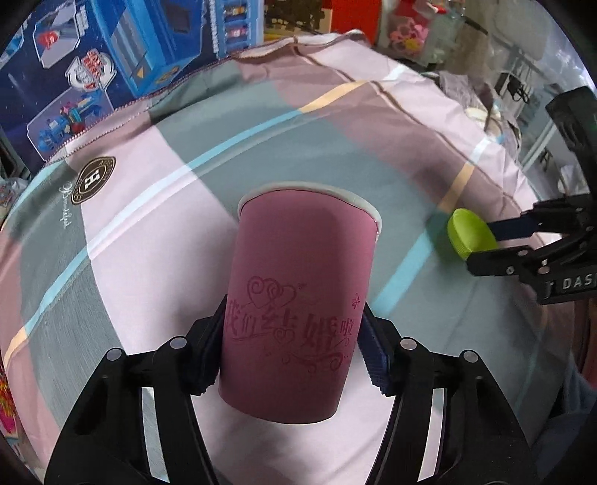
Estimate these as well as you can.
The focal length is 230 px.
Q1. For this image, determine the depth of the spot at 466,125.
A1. Maybe 26.1 cm.

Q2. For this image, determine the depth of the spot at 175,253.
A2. Maybe 16.0 cm.

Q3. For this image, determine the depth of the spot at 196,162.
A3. Maybe 20.7 cm.

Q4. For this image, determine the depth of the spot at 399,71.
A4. Maybe 29.1 cm.

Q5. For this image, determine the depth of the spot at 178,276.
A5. Maybe 15.2 cm.

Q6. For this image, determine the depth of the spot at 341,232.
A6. Maybe 7.9 cm.

